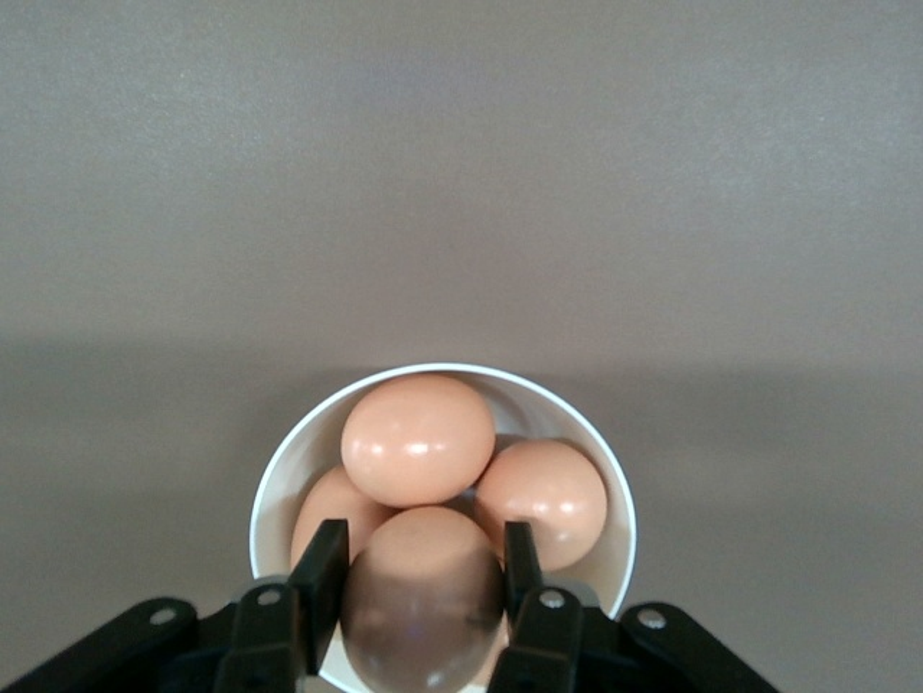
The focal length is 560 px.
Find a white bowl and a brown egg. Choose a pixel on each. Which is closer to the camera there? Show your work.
White bowl: at (527, 410), depth ≈ 20.1 cm
Brown egg: at (540, 482), depth ≈ 17.7 cm
Compare the depths: 17.7 < 20.1
Answer: brown egg
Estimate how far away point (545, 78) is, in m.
0.19
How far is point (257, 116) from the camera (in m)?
0.19
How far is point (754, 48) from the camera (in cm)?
19.2
